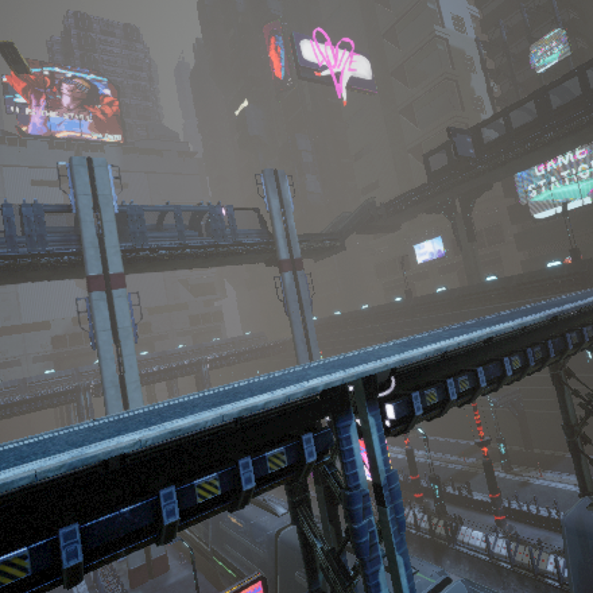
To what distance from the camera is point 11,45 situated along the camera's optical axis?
4592 centimetres

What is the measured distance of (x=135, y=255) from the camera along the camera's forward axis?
105 feet

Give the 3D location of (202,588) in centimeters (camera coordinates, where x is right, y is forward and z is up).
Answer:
(-510, 2597, -1644)

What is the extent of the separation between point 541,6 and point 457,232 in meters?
22.2

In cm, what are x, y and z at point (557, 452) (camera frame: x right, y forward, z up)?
(2024, 3176, -1203)

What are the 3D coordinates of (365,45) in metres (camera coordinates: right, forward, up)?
(10.93, 64.45, 39.10)

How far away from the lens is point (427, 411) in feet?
37.0

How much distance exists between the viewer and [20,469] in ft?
21.6

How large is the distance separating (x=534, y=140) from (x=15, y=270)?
122 ft

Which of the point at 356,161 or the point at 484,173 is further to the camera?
the point at 356,161

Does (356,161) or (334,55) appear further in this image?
(356,161)

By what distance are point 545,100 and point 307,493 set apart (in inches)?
1271

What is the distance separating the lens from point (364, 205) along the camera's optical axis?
44613 mm

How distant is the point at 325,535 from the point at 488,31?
171 feet

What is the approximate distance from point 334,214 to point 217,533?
58807 millimetres

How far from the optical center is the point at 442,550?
23724mm

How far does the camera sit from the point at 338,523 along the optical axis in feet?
38.7

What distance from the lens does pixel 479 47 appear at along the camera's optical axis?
1667 inches

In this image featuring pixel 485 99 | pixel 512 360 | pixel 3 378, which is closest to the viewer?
pixel 512 360

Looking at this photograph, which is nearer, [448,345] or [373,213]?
[448,345]

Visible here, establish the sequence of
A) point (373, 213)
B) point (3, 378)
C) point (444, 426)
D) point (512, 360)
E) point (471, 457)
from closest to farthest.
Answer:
point (512, 360) → point (471, 457) → point (444, 426) → point (373, 213) → point (3, 378)

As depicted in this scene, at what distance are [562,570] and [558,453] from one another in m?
15.5

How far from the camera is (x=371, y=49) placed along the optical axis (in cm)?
6354
